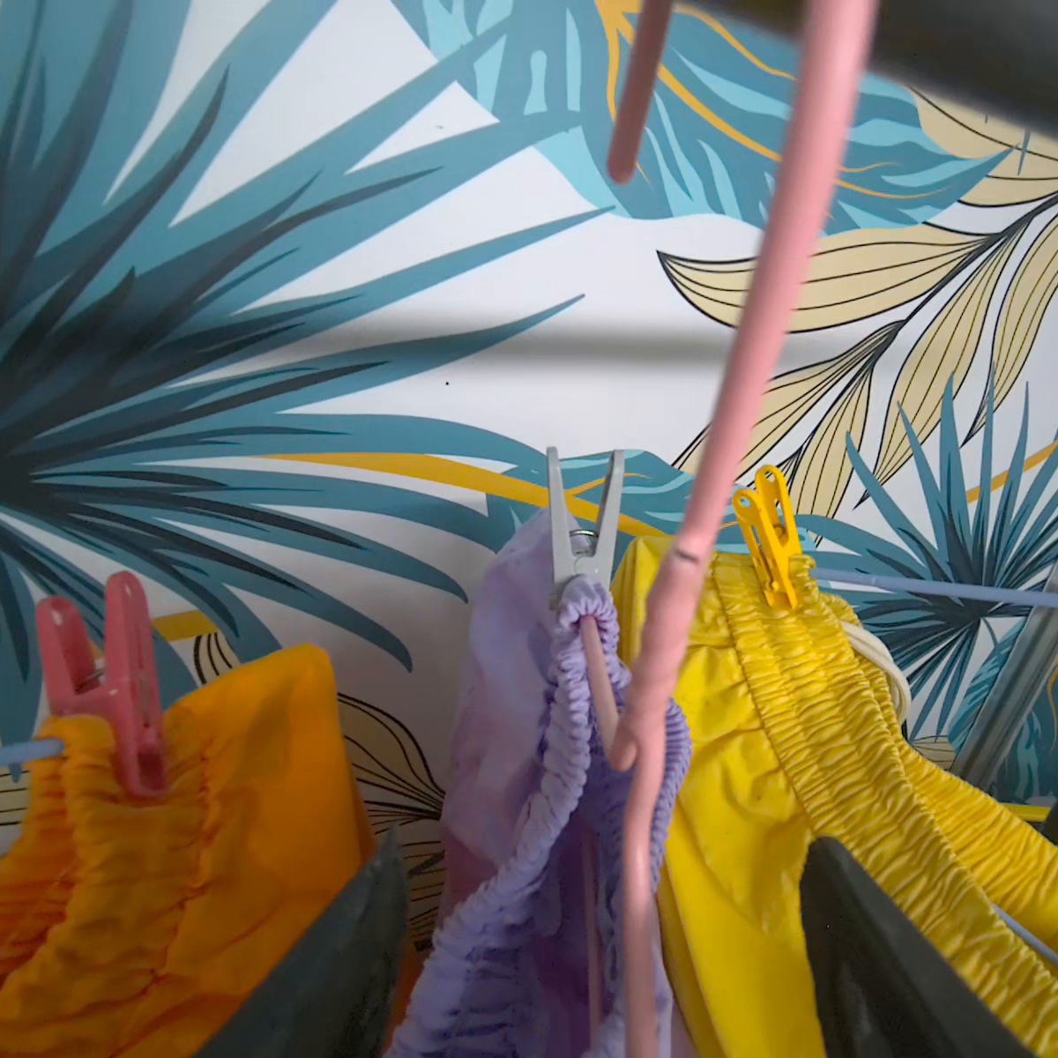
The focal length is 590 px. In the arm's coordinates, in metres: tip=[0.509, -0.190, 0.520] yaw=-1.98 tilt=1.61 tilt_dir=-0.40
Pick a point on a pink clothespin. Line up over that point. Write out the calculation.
Pink clothespin: pixel (103, 686)
Where the gripper would land: (606, 861)
Offset right in the picture: about -0.117 m
Offset up in the picture: about 0.045 m
Picture right, in the arm's axes = (cos(yaw), sin(yaw)) = (cos(-1.98), sin(-1.98)) = (-0.398, -0.917)
Picture up, in the arm's axes = (-sin(yaw), cos(yaw)) = (0.917, -0.398)
Move = offset right * picture right + offset up * picture up = -0.117 * (-0.398, -0.917) + 0.045 * (0.917, -0.398) = (0.088, 0.089) m
Target = tip + move = (0.509, -0.190) + (0.088, 0.089) = (0.597, -0.101) m
Distance to move = sqrt(0.088^2 + 0.089^2) = 0.125 m
Lined up before moving (within 0.02 m)? 0.125 >= 0.02, so no
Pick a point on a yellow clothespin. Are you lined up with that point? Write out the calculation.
Yellow clothespin: pixel (771, 536)
Where the gripper would land: (606, 861)
Offset right in the picture: about 0.070 m
Offset up in the picture: about 0.158 m
Picture right, in the arm's axes = (cos(yaw), sin(yaw)) = (cos(-1.98), sin(-1.98)) = (-0.398, -0.917)
Picture up, in the arm's axes = (-sin(yaw), cos(yaw)) = (0.917, -0.398)
Move = offset right * picture right + offset up * picture up = 0.070 * (-0.398, -0.917) + 0.158 * (0.917, -0.398) = (0.117, -0.127) m
Target = tip + move = (0.509, -0.190) + (0.117, -0.127) = (0.626, -0.317) m
Distance to move = sqrt(0.117^2 + (-0.127)^2) = 0.173 m
Lined up (within 0.02 m)? 0.173 >= 0.02, so no
